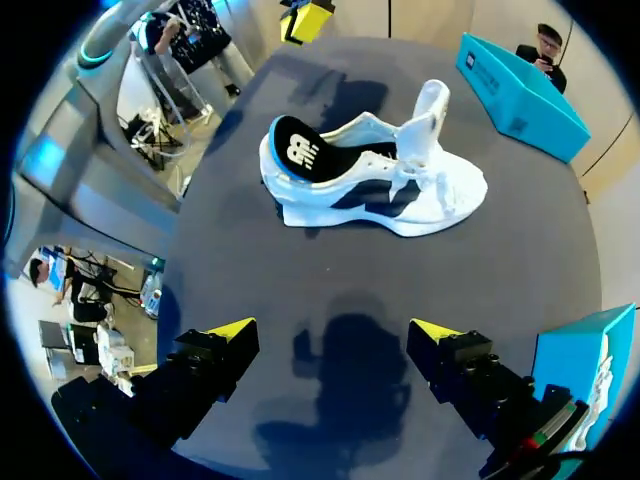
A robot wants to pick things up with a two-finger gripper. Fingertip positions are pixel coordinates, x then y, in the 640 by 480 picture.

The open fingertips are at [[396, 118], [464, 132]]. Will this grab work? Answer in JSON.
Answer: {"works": true}

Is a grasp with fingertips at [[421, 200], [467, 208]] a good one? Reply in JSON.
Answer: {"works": false, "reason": "finger_hits_object"}

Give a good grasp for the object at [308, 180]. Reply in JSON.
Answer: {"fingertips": [[400, 118], [458, 144]]}

